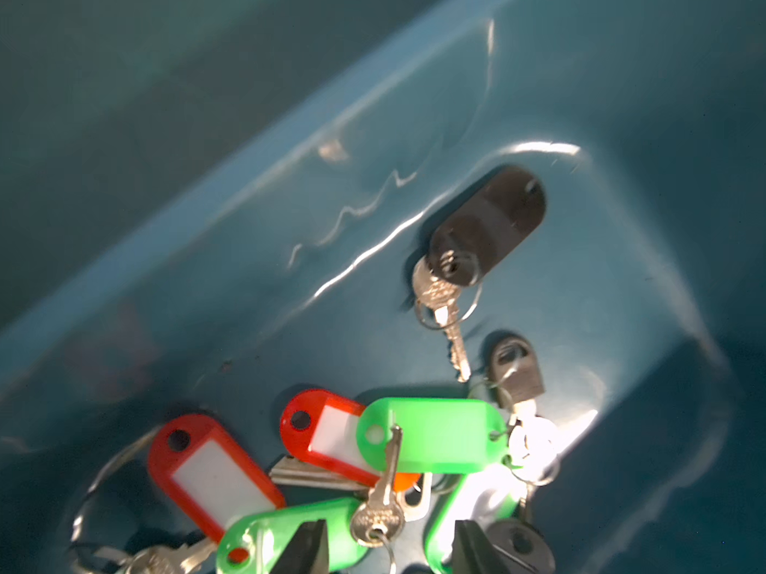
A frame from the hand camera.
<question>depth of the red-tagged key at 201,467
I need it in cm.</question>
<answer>The red-tagged key at 201,467 sits about 10.8 cm away.</answer>
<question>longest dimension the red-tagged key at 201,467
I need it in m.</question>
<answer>Probably 0.035 m.</answer>
